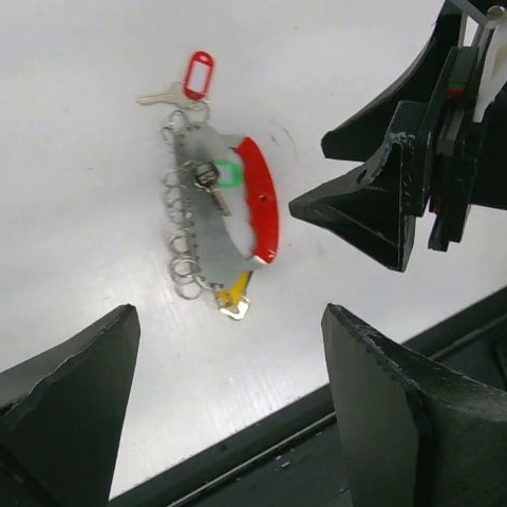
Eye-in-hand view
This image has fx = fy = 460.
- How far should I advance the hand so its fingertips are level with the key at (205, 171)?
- ~23.3 centimeters
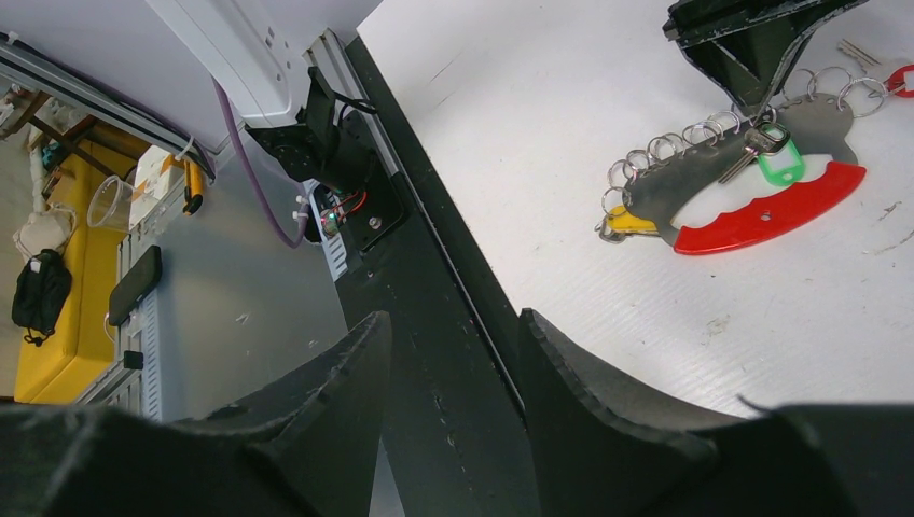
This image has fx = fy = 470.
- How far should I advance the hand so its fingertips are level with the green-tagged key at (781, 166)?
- ~16.6 centimeters
